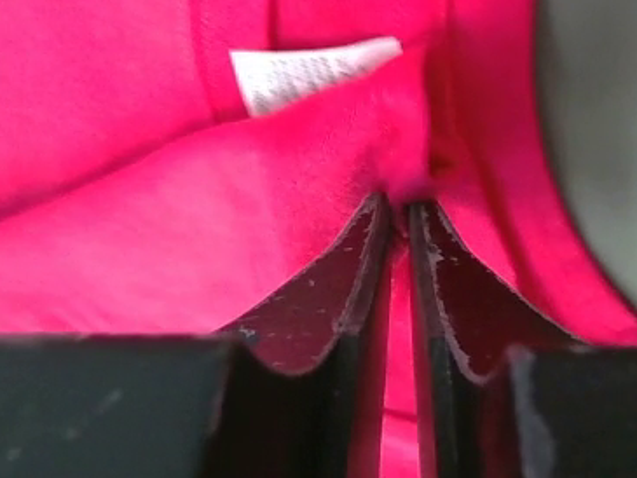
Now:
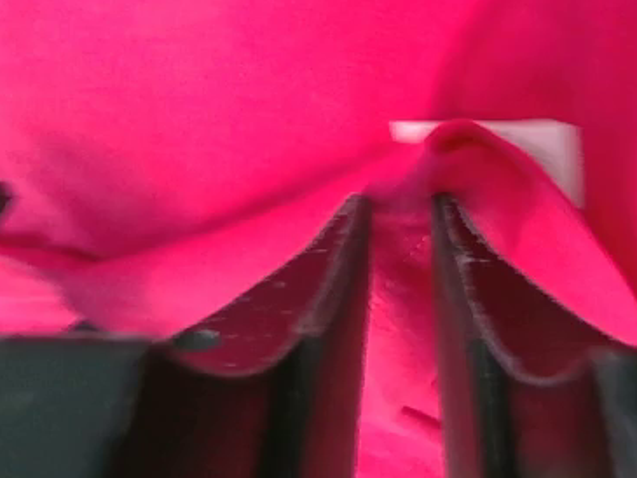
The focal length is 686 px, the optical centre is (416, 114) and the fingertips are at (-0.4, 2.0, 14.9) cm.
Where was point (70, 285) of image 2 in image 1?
out of view
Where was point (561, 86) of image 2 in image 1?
out of view
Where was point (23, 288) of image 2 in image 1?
out of view
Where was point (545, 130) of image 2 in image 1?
[372, 48]
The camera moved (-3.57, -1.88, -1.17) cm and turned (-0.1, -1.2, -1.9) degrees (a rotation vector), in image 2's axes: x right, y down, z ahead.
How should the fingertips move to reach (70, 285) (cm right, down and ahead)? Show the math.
Match in image 1: out of view, so can't triangulate
Depth by eye: about 26.0 cm
Right of the camera: about -13.3 cm
Down from the camera: about 6.6 cm
From the fingertips = (right, down, depth) - fingertips = (-13.3, 6.6, 26.0) - (-0.4, 2.0, 14.9) = (-12.9, 4.6, 11.1) cm
Is that point where the fingertips would close? no
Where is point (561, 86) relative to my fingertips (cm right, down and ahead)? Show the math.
Match in image 1: out of view, so can't triangulate
Depth by eye: about 15.5 cm
Right of the camera = (x - centre x) * depth / focal length = (561 - 416) * 15.5 / 686 = 3.3 cm
Down from the camera = (y - centre y) * depth / focal length = (86 - 114) * 15.5 / 686 = -0.6 cm
From the fingertips = (right, down, depth) - fingertips = (3.3, -0.6, 15.5) - (-0.4, 2.0, 14.9) = (3.7, -2.6, 0.6) cm
Is that point where the fingertips would close? no
